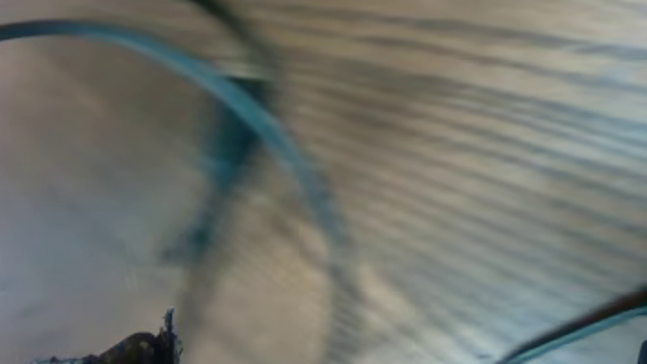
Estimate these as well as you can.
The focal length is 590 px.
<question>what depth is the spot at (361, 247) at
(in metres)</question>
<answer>0.240 m</answer>
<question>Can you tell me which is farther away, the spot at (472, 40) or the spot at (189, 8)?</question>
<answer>The spot at (189, 8)</answer>
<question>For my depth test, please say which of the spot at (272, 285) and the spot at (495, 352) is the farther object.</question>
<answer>The spot at (272, 285)</answer>
